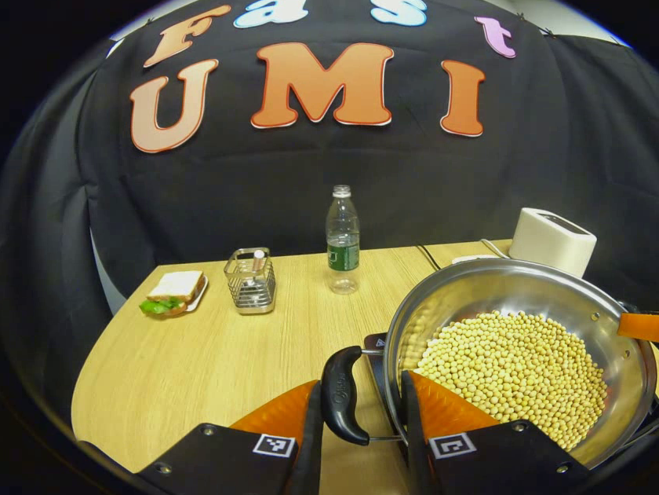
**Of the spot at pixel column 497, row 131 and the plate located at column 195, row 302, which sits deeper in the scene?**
The farther one is the spot at pixel column 497, row 131.

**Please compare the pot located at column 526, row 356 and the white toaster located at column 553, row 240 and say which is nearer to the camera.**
It looks like the pot is nearer.

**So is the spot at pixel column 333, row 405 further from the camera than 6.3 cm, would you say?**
Yes.

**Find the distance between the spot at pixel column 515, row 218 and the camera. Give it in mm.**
Somewhere near 754 mm.

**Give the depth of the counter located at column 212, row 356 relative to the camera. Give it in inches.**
Roughly 13.4 in from the viewpoint.

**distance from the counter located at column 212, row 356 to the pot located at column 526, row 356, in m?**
I'd say 0.433 m.

